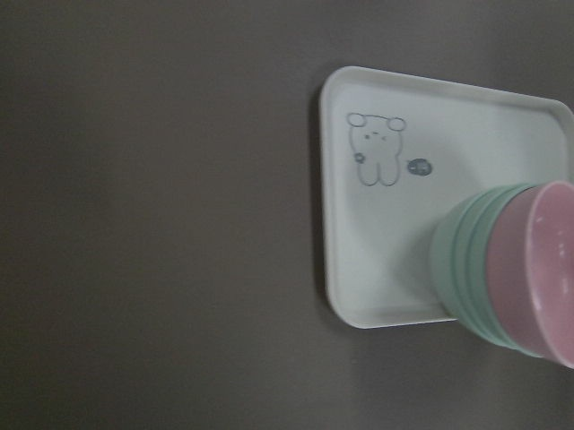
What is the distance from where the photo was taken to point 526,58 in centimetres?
44.0

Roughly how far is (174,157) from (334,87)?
14.7 centimetres

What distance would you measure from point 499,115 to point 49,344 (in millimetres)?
442

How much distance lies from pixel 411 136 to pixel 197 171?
0.198 meters

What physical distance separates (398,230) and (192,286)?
0.187 metres

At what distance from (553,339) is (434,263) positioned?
9.9 centimetres

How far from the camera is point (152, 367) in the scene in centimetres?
29.7

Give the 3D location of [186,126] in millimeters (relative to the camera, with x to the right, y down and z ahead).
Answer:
(-76, -68, 311)

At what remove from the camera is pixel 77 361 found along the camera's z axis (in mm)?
280

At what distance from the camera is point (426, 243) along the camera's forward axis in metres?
0.385

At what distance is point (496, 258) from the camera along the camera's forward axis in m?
0.289

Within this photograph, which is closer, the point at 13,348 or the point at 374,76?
the point at 13,348

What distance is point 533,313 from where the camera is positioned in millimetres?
271

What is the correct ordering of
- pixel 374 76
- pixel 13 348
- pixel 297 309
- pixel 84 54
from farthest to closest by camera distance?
pixel 374 76 > pixel 297 309 > pixel 84 54 > pixel 13 348

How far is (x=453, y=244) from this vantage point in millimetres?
326

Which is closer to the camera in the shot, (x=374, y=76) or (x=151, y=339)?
(x=151, y=339)

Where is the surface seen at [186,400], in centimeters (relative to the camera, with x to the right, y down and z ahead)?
(-7.4, 13.4, 30.4)

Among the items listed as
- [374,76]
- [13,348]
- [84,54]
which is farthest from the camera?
[374,76]

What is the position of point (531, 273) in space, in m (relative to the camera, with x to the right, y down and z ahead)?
(0.159, 0.037, 0.271)

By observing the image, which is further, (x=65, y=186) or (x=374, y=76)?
(x=374, y=76)

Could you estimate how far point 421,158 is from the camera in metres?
0.387

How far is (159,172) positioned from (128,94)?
2.32 inches

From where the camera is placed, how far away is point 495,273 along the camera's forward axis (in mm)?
289
